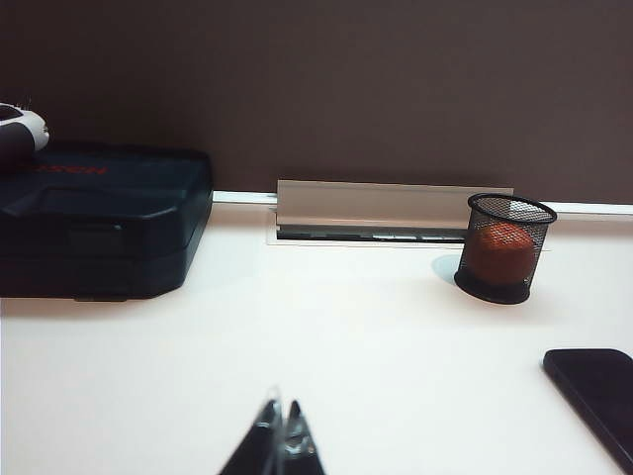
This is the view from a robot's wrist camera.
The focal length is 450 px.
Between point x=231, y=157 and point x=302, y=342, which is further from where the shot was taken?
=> Point x=231, y=157
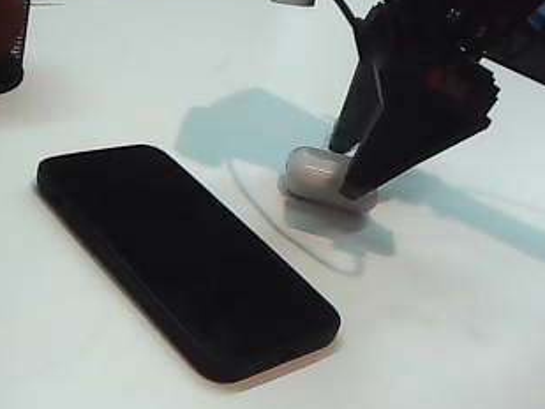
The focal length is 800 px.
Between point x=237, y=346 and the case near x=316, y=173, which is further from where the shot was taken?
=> The case near x=316, y=173
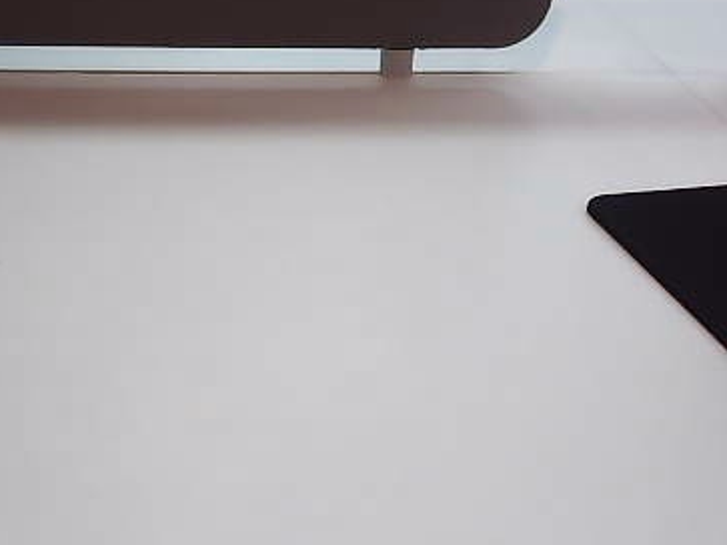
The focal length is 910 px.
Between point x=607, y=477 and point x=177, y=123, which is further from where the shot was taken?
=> Point x=177, y=123
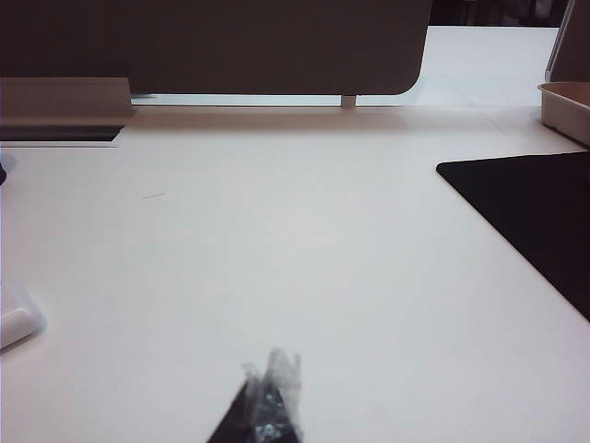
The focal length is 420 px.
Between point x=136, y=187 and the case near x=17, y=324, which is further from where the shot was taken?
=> Point x=136, y=187
